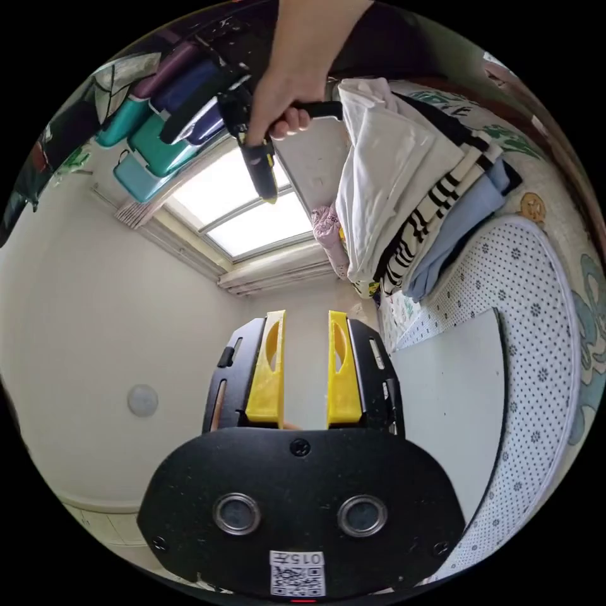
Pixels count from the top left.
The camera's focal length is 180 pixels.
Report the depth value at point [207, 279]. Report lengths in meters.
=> 3.736 meters
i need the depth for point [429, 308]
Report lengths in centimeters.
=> 61.7 centimeters
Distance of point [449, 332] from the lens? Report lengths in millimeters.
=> 429 millimeters
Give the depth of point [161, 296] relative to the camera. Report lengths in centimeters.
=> 264.4 centimeters
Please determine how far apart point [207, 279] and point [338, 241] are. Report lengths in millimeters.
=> 3113 millimeters
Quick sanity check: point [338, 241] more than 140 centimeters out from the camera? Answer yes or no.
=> yes
